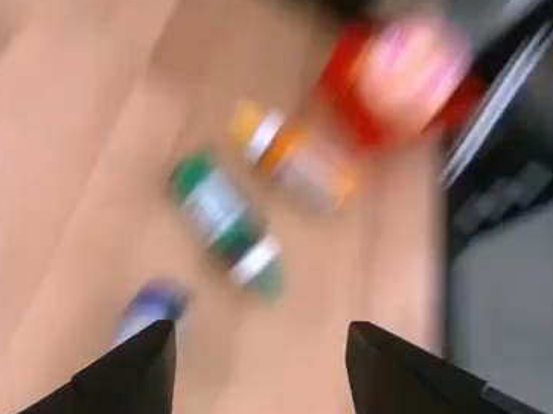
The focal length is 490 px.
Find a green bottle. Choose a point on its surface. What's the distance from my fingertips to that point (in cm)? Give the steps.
Where the fingertips would meet: at (260, 343), depth ≈ 11.0 cm
Green bottle: at (246, 247), depth ≈ 35.2 cm
Forward = object depth - fingertip depth = 35.2 - 11.0 = 24.2 cm
Right of the fingertips ≈ 1.2 cm
Down from the fingertips ≈ -2.6 cm
Distance = √(forward² + right² + down²) = √(24.2² + 1.2² + (-2.6)²) = 24.4 cm
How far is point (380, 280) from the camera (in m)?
0.438
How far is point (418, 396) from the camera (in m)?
0.075
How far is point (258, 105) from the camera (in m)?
0.454
